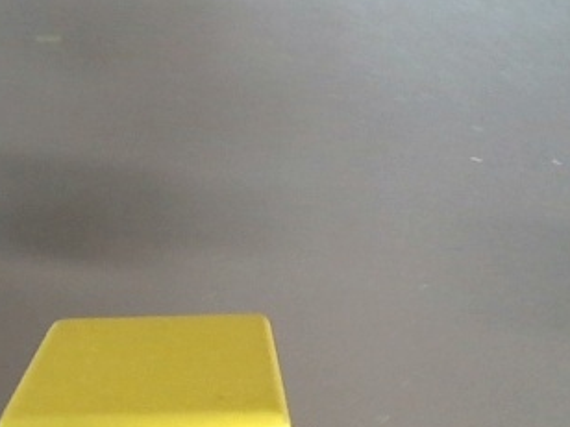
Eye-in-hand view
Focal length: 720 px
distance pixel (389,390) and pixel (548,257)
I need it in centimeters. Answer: approx 10.4 cm
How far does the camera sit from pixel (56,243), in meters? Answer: Maybe 0.357 m.
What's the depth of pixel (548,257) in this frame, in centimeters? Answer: Close to 36.3 cm.
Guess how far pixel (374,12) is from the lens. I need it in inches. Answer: That's 12.9 in.
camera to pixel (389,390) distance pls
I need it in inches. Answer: Around 15.1 in.
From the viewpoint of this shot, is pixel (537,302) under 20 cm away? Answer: Nope
